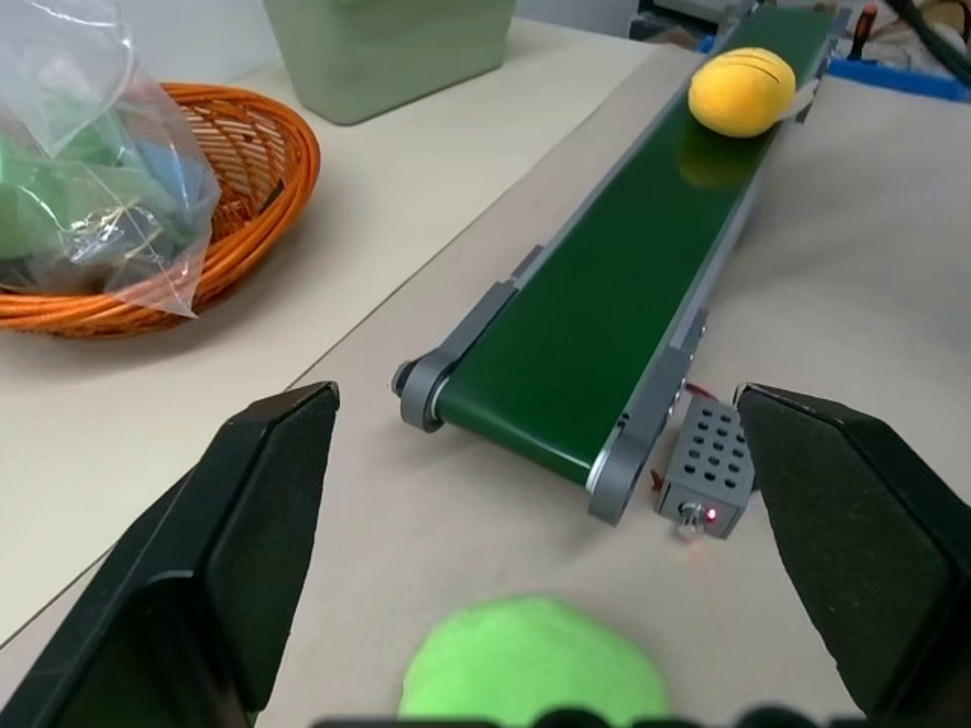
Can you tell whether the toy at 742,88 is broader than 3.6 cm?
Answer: Yes
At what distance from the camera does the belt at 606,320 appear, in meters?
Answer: 0.304 m
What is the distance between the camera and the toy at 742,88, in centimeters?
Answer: 42.2 cm
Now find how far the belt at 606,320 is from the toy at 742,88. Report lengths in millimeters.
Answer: 243 mm
